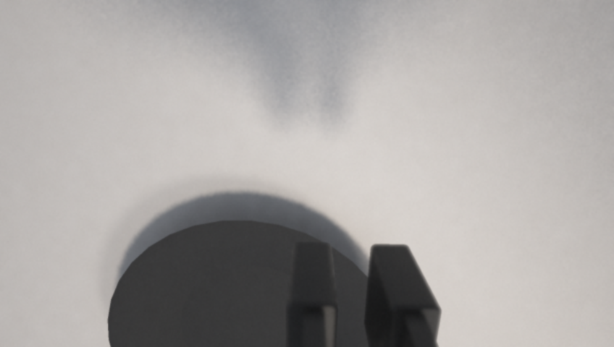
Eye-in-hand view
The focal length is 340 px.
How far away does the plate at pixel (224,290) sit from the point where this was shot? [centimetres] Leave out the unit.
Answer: 18.4
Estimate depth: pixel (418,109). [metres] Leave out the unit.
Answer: 0.154
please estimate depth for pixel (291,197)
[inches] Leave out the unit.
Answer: 6.7
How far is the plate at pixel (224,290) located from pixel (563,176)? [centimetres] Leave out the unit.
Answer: 17.6
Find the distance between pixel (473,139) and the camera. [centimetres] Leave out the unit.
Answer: 15.7
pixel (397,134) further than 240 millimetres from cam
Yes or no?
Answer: No.
